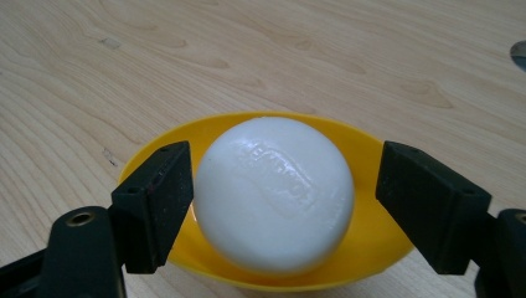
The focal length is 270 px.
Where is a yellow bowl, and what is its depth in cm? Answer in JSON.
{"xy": [371, 242], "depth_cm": 10.4}
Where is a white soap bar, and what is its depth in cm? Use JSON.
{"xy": [274, 188], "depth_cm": 10.0}
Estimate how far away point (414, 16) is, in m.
0.250
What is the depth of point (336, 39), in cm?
23.8
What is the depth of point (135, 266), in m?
0.067
